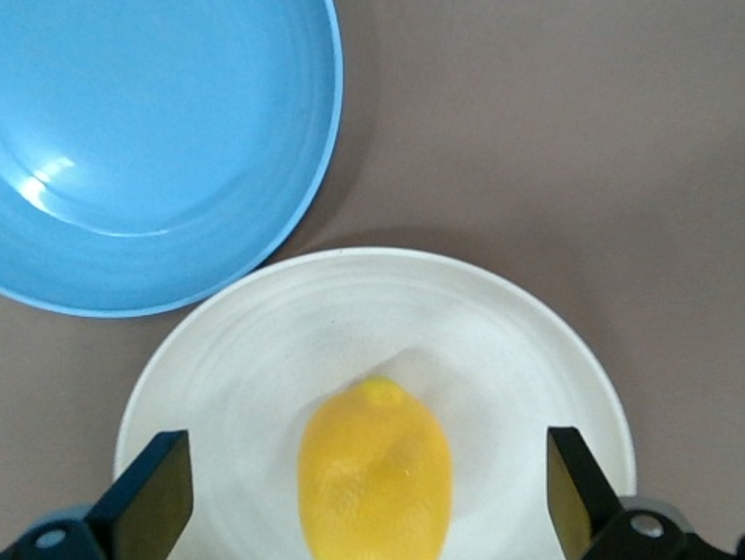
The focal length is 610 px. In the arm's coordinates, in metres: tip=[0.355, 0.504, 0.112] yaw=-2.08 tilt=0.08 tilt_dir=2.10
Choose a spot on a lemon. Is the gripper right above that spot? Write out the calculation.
Lemon: at (376, 482)
Where the gripper would land: (390, 318)
Error right in the picture ≈ -0.004 m
Error up in the picture ≈ -0.054 m
Picture right, in the arm's axes = (cos(yaw), sin(yaw)) = (cos(-2.08), sin(-2.08)) = (-0.487, -0.873)
Picture up, in the arm's axes = (-sin(yaw), cos(yaw)) = (0.873, -0.487)
Move = error right × picture right + error up × picture up = -0.004 × (-0.487, -0.873) + (-0.054) × (0.873, -0.487) = (-0.045, 0.030) m
Goal = tip + move = (0.355, 0.504) + (-0.045, 0.030) = (0.310, 0.534) m
Length of the move = √((-0.045)² + 0.030²) = 0.054 m
Lined up (within 0.02 m)? 0.054 ≥ 0.02, so no
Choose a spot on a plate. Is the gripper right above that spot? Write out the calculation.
Plate: at (530, 350)
Where the gripper would land: (390, 318)
Error right in the picture ≈ 0.059 m
Error up in the picture ≈ -0.012 m
Picture right, in the arm's axes = (cos(yaw), sin(yaw)) = (cos(-2.08), sin(-2.08)) = (-0.487, -0.873)
Picture up, in the arm's axes = (-sin(yaw), cos(yaw)) = (0.873, -0.487)
Move = error right × picture right + error up × picture up = 0.059 × (-0.487, -0.873) + (-0.012) × (0.873, -0.487) = (-0.039, -0.046) m
Goal = tip + move = (0.355, 0.504) + (-0.039, -0.046) = (0.316, 0.458) m
Length of the move = √((-0.039)² + (-0.046)²) = 0.060 m
Lined up (within 0.02 m)? 0.060 ≥ 0.02, so no
